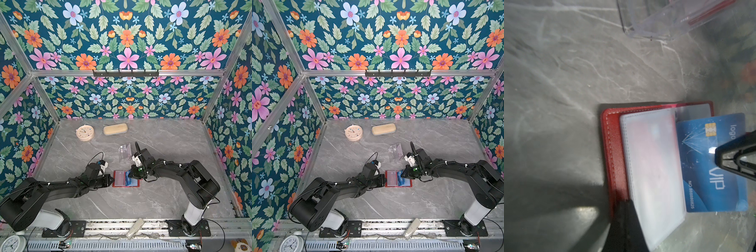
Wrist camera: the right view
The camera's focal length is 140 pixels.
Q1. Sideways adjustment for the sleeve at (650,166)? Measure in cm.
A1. right 1.9 cm

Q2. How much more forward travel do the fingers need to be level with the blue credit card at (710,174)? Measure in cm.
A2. 3.3 cm

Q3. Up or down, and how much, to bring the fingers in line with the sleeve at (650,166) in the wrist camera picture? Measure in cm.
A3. up 1.2 cm

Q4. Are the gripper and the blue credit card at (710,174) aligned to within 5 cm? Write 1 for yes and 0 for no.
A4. 0

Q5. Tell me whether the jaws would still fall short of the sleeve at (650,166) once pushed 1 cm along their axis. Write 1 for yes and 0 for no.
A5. 1

